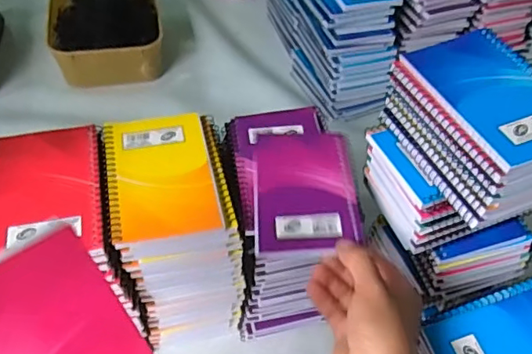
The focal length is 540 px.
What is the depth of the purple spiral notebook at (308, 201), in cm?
44.3
